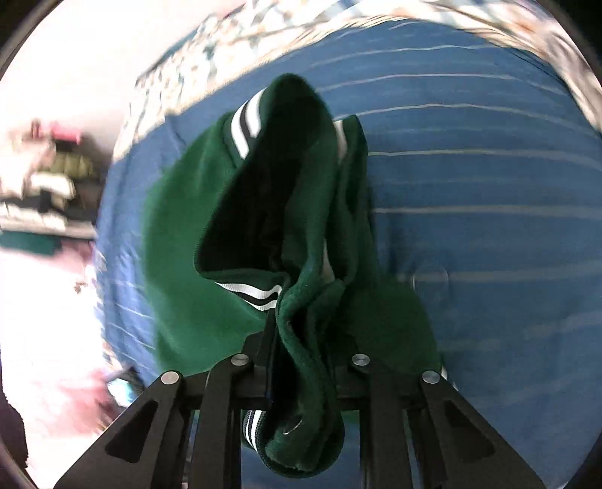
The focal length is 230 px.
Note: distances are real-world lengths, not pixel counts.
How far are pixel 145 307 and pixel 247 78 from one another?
20.41 inches

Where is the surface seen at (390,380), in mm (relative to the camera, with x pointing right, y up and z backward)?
(28, -39, -60)

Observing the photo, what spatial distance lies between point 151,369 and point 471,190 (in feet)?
2.178

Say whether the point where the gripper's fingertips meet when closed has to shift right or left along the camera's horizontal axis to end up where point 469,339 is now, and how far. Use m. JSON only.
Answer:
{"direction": "right", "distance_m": 0.172}

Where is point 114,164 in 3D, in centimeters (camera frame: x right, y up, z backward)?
(-76.4, 37.1, -67.8)

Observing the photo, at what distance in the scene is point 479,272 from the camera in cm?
18.2

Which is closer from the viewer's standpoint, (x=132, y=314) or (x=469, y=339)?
(x=469, y=339)

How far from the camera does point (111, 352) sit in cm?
50.8

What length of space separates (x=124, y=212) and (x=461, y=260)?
76.6 centimetres

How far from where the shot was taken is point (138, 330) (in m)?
0.439

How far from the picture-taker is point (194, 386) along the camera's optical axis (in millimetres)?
62

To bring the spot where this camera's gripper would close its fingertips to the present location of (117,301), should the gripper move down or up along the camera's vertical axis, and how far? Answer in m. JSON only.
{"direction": "down", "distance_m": 0.097}

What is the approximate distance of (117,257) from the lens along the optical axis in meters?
0.520

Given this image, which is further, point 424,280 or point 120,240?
point 120,240

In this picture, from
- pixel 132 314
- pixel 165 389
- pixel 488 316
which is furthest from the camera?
pixel 132 314

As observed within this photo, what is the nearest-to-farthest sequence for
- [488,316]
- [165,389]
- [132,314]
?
[165,389]
[488,316]
[132,314]

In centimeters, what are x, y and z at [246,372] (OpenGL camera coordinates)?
(-1.8, -3.9, -6.9)

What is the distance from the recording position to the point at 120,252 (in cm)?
51.4

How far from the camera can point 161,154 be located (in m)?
0.467

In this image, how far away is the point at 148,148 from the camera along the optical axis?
520 millimetres

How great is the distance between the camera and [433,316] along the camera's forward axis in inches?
7.85

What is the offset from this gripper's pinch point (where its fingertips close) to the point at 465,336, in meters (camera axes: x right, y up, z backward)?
(0.167, -0.046, -0.051)

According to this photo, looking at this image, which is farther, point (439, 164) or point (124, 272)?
point (124, 272)

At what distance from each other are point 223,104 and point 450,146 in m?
0.394

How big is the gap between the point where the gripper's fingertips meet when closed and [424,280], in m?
0.147

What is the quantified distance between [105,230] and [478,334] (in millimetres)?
994

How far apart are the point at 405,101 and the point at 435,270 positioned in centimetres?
21.0
